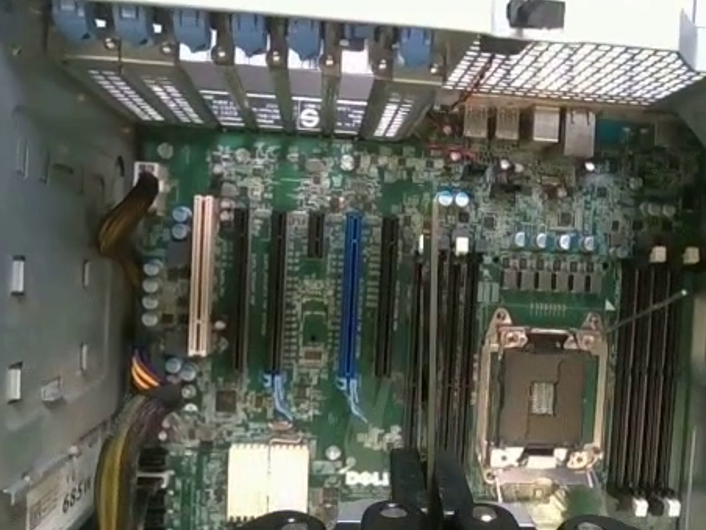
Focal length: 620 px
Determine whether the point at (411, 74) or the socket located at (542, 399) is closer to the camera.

the point at (411, 74)

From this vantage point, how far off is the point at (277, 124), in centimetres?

32.9 cm

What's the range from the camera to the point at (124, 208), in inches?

11.0 in

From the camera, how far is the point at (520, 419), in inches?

14.0 in

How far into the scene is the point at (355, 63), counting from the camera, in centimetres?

24.2 cm

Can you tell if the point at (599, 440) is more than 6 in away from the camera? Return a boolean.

true

